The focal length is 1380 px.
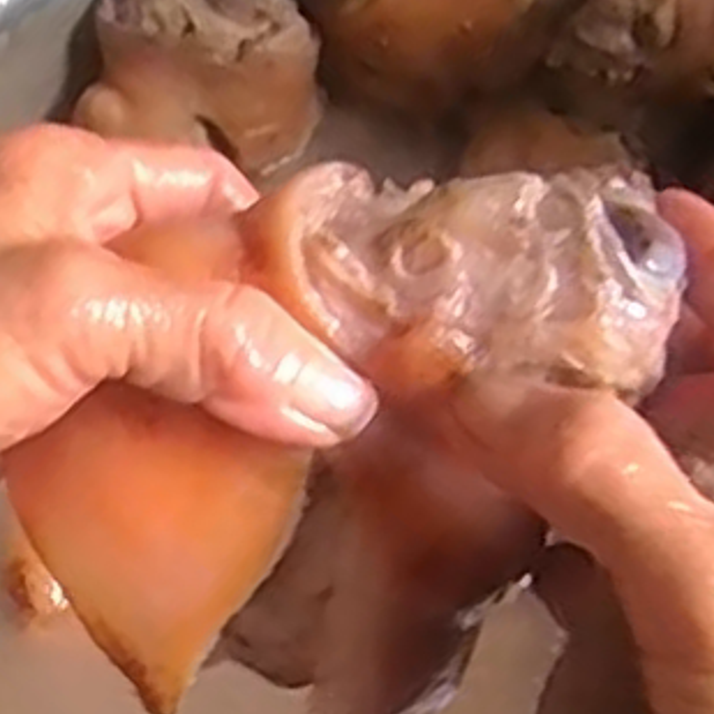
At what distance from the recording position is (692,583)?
20.0 centimetres

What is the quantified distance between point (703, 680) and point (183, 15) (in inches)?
17.96

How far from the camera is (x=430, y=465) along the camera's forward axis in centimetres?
24.4

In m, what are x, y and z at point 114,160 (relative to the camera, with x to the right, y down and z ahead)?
(-0.045, -0.036, 0.260)

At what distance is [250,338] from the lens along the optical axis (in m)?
0.224

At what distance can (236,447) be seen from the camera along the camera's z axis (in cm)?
24.4

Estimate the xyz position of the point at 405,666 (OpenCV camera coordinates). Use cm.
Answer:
(1.0, 6.0, 26.5)

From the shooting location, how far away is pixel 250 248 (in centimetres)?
24.0

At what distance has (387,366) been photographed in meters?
0.236

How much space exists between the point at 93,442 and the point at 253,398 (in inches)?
1.31

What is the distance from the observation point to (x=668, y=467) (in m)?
0.209

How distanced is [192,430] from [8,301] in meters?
0.044

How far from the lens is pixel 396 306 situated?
0.237 metres

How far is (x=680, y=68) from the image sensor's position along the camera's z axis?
584mm

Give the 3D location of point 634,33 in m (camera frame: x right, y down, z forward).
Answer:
(0.105, -0.123, 0.581)
